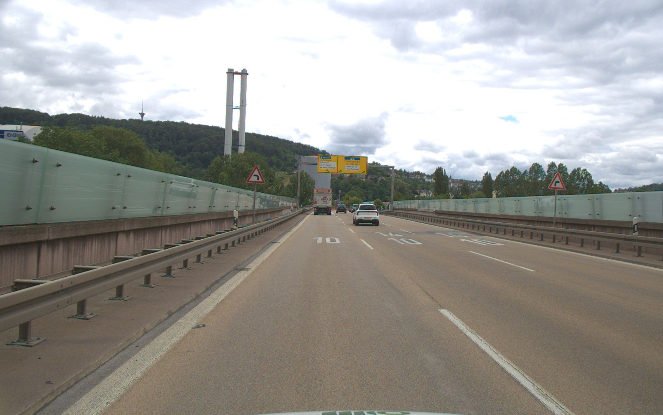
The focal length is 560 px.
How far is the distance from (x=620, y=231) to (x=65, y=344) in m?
20.6

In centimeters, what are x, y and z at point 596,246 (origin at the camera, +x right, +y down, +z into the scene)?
(1030, 158, 2210)

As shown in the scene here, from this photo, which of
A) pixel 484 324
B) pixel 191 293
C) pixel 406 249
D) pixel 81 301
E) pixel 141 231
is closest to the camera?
pixel 81 301

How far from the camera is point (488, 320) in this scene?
771 centimetres

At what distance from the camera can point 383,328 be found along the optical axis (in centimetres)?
709

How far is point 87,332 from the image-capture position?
6227 mm

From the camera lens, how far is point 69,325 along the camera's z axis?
6.48 meters

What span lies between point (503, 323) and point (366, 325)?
1864mm

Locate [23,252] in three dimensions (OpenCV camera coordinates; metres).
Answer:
(-4.09, 0.61, 7.28)

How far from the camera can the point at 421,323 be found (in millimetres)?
7479

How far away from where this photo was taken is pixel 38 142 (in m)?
74.4

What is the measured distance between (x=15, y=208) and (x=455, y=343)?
5.66 metres

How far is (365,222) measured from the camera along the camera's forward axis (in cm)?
4262

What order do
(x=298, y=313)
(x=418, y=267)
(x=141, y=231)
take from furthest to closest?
1. (x=418, y=267)
2. (x=141, y=231)
3. (x=298, y=313)

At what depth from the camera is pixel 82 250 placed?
9.08 metres

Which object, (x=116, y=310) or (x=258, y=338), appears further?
(x=116, y=310)

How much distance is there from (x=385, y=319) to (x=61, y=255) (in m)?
4.91

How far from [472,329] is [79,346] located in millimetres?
4569

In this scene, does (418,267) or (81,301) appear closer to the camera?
(81,301)

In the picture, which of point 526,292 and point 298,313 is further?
point 526,292

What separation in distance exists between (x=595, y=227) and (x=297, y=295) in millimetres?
17593

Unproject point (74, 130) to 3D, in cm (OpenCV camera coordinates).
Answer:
(-3477, -931, 7372)

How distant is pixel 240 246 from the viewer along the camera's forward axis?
19.4 metres
